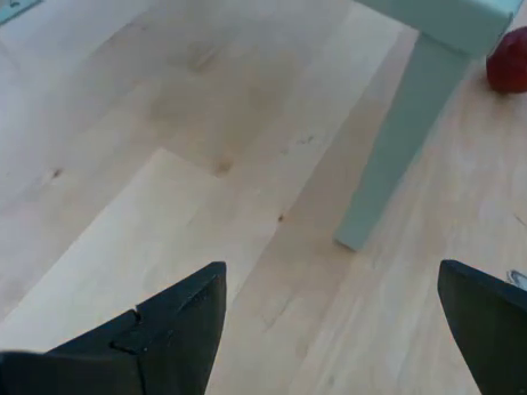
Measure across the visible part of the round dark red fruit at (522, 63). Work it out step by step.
Real size ≈ 4.4 cm
Opposite edges: (522, 27), (522, 91)
Size in the image = 91 − 27 = 64 px
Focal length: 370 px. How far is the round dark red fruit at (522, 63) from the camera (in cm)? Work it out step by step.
Depth = focal length × real size ÷ size in the image = 370 × 4.4 ÷ 64 = 25.4 cm
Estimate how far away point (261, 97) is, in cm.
26.1
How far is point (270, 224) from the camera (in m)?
0.216
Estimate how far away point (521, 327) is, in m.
0.071
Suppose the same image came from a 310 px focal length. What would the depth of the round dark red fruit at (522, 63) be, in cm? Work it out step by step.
Depth = focal length × real size ÷ size in the image = 310 × 4.4 ÷ 64 = 21.3 cm
